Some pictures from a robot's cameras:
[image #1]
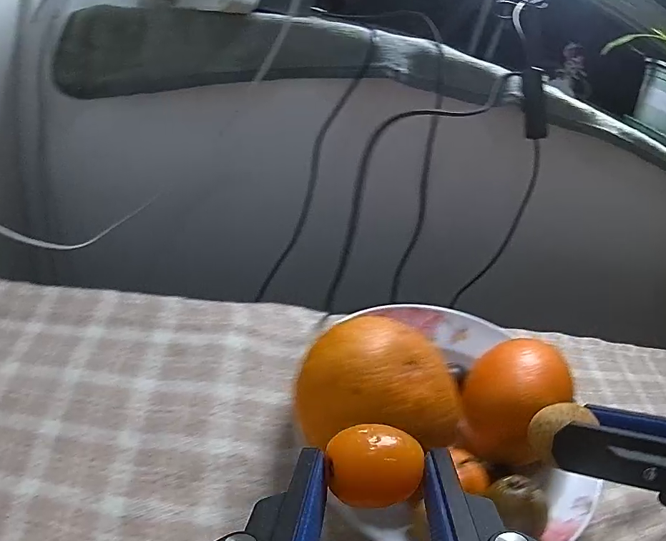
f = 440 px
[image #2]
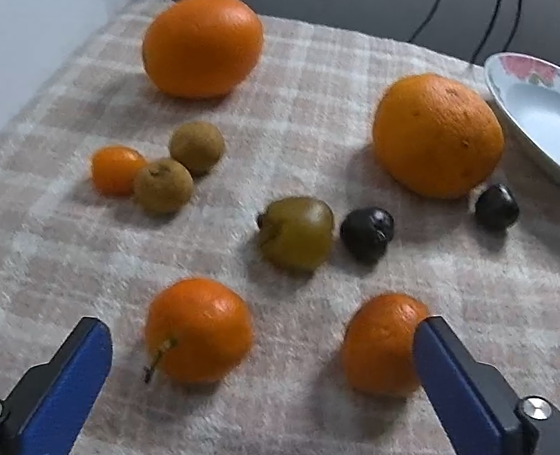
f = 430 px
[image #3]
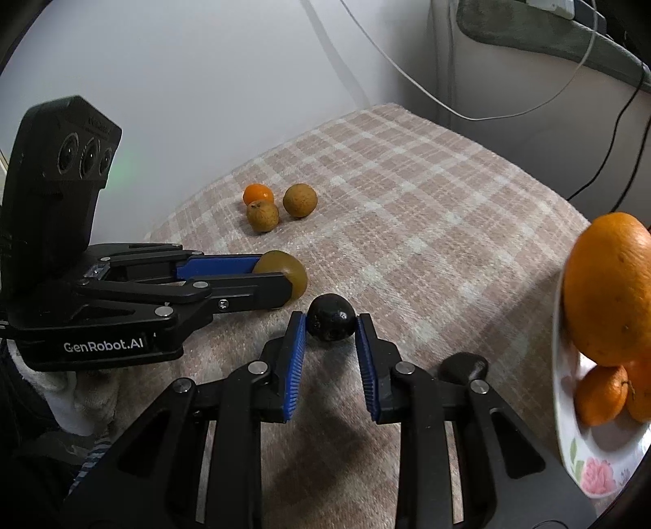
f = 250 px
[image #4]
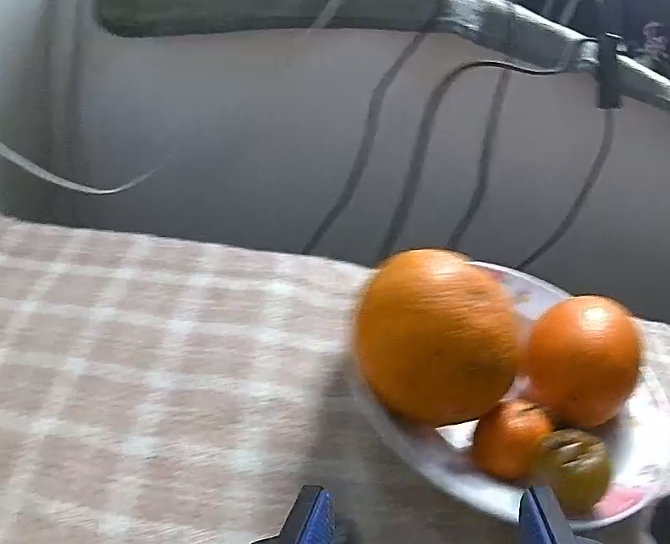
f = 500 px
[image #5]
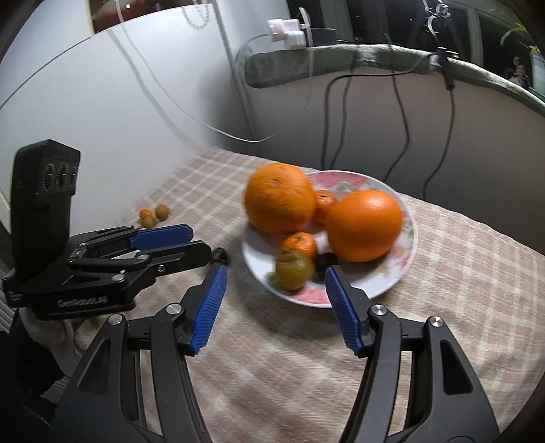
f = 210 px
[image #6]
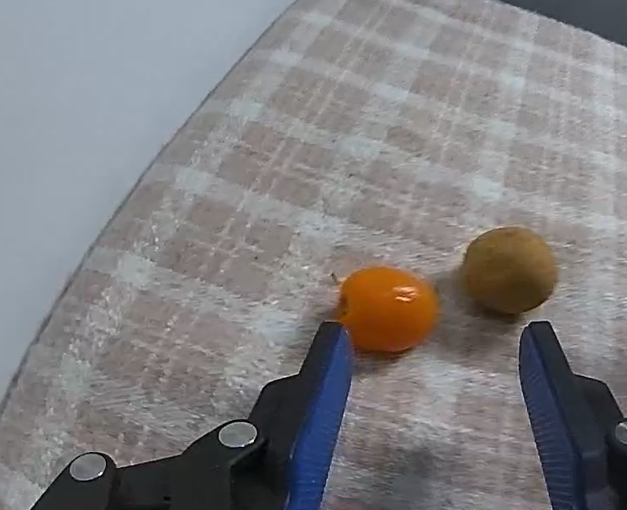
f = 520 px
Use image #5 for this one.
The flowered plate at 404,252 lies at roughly 6.4 inches from the camera.
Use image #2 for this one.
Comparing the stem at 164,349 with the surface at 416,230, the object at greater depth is the surface at 416,230.
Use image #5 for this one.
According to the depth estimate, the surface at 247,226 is 8.8 inches from the camera.
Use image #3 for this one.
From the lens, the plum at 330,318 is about 4.5 inches away.
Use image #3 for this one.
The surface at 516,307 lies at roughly 4.7 inches from the camera.
